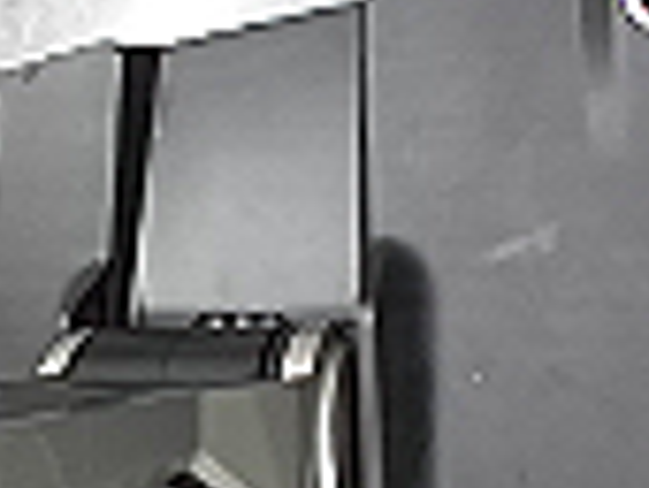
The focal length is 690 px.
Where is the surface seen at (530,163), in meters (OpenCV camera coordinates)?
(0.115, -0.045, 0.418)

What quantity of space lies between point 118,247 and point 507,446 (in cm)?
30.1

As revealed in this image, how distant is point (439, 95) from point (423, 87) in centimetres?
1.1

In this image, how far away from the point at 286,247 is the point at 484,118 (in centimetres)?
15.5

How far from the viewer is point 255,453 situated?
0.292 m

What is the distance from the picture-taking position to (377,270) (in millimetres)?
425

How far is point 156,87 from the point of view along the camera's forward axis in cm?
56.6

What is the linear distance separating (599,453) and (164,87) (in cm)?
41.2

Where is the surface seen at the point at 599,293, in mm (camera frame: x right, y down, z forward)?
(144, 27, 394)

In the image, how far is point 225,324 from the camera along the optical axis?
0.478 meters

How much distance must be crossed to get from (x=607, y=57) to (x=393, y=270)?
0.550ft

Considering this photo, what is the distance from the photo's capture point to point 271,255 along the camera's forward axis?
0.494 m

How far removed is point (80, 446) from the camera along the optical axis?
0.189 m

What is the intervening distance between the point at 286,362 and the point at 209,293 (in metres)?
0.165

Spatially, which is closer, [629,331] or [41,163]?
[629,331]

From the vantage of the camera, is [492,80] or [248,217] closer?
[492,80]

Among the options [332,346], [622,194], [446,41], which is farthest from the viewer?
[446,41]

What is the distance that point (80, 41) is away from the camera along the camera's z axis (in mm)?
811

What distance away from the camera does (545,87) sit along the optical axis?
0.427m

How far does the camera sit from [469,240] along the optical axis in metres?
0.416

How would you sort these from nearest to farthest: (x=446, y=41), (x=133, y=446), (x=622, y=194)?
(x=133, y=446)
(x=622, y=194)
(x=446, y=41)

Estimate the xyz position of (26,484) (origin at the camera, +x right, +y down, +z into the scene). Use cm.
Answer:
(-8.0, 6.5, 17.4)
